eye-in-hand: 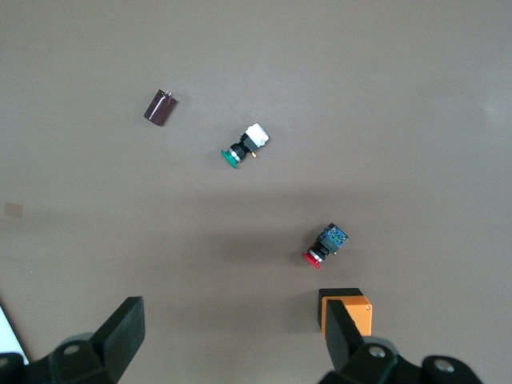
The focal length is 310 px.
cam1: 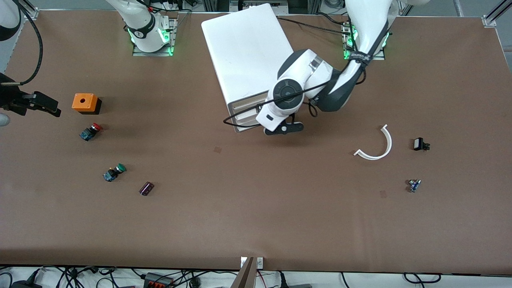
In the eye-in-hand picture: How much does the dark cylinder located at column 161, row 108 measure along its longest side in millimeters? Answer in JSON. {"result_mm": 54}
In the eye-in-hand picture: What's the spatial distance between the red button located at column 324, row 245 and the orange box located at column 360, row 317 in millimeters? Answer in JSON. {"result_mm": 131}
